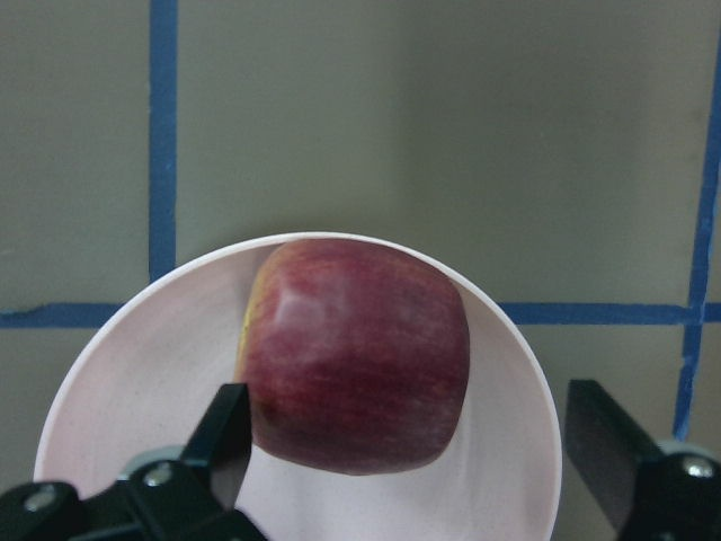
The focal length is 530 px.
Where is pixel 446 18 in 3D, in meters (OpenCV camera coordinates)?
(0.031, -0.101, 0.212)

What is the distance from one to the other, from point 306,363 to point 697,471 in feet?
0.31

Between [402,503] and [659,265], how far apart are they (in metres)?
0.16

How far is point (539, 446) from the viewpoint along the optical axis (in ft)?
0.73

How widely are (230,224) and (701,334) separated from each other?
224 millimetres

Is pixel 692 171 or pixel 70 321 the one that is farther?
pixel 692 171

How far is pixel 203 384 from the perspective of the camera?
0.668 feet

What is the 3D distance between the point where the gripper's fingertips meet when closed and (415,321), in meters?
0.02

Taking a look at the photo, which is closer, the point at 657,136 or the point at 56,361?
the point at 56,361

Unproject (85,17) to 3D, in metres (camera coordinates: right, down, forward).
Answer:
(-0.103, -0.091, 0.189)

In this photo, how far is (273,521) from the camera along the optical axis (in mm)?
219

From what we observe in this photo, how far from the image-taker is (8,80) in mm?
188

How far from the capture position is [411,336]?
0.513ft

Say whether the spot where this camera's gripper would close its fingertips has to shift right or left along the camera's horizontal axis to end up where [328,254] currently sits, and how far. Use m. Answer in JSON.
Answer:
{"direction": "left", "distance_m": 0.025}

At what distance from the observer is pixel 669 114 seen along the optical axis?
0.23m

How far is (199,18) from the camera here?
19.6cm

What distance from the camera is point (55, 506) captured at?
0.298 ft

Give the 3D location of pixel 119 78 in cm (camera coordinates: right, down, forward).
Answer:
(-9.2, -7.0, 19.4)

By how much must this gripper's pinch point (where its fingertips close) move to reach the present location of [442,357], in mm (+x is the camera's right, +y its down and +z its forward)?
(10, -11, 1)

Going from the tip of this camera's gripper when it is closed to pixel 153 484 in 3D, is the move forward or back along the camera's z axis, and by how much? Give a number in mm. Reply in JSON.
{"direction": "back", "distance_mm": 63}

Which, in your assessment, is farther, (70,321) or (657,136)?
(657,136)

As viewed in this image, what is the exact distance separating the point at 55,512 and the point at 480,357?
0.16m

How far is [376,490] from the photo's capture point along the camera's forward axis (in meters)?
0.23

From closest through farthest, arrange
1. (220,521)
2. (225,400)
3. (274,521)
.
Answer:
(220,521)
(225,400)
(274,521)

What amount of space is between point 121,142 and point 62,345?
81 millimetres

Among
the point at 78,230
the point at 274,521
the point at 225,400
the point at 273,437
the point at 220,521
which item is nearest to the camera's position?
the point at 220,521

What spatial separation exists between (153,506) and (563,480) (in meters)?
0.21
